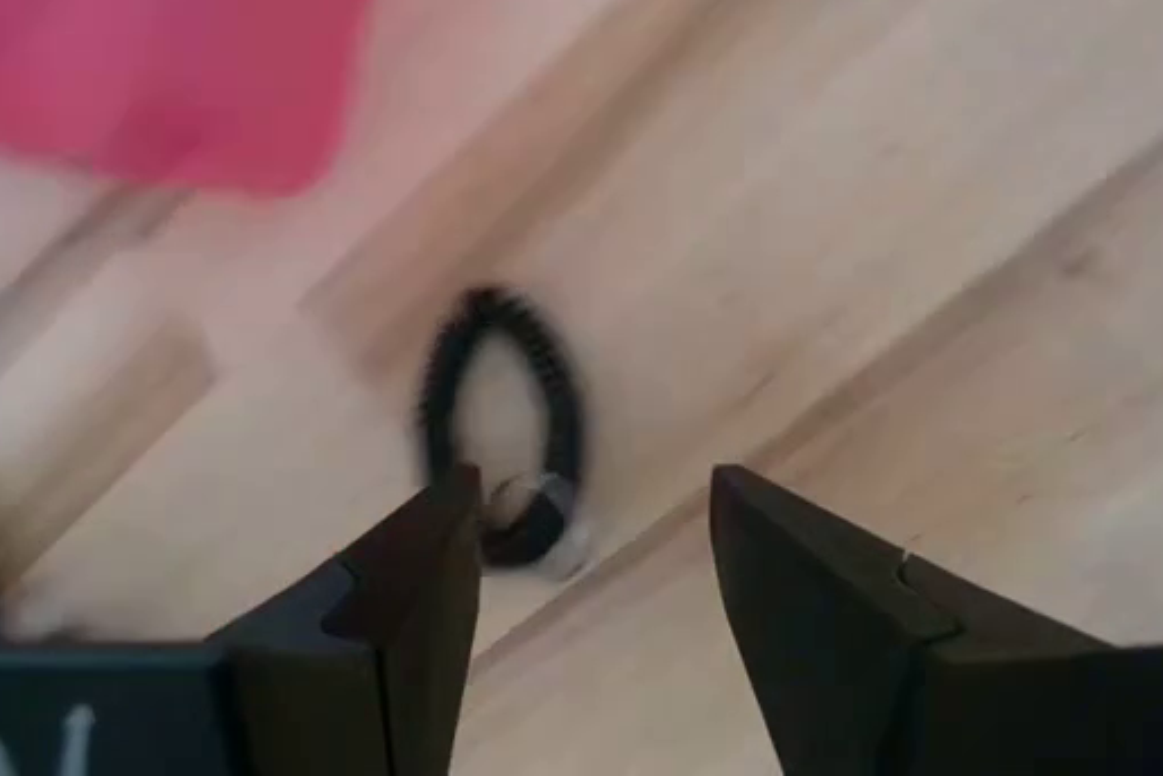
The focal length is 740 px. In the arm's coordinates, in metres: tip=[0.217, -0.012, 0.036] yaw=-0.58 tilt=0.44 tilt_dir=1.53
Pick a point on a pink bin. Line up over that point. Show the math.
Pink bin: at (148, 71)
Spot straight below the gripper: (635, 469)
Gap right in the image ≈ -0.122 m
Gap up in the image ≈ 0.099 m
Image right, in the arm's axes = (cos(yaw), sin(yaw)) = (cos(-0.58), sin(-0.58)) = (0.836, -0.548)
Image up, in the arm's axes = (-sin(yaw), cos(yaw)) = (0.548, 0.836)
Move = gap right · image right + gap up · image up = -0.122 · (0.836, -0.548) + 0.099 · (0.548, 0.836) = (-0.048, 0.150) m
New position = tip + move = (0.217, -0.012) + (-0.048, 0.150) = (0.169, 0.138) m
Length of the move = √((-0.048)² + 0.150²) = 0.157 m
Lined up already (within 0.02 m)? 0.157 ≥ 0.02, so no
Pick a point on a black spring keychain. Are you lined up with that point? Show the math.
Black spring keychain: at (494, 313)
Spot straight below the gripper: (635, 469)
Gap right in the image ≈ -0.030 m
Gap up in the image ≈ 0.034 m
Image right, in the arm's axes = (cos(yaw), sin(yaw)) = (cos(-0.58), sin(-0.58)) = (0.836, -0.548)
Image up, in the arm's axes = (-sin(yaw), cos(yaw)) = (0.548, 0.836)
Move = gap right · image right + gap up · image up = -0.030 · (0.836, -0.548) + 0.034 · (0.548, 0.836) = (-0.006, 0.045) m
New position = tip + move = (0.217, -0.012) + (-0.006, 0.045) = (0.211, 0.033) m
Length of the move = √((-0.006)² + 0.045²) = 0.045 m
Lined up (within 0.02 m)? 0.045 ≥ 0.02, so no
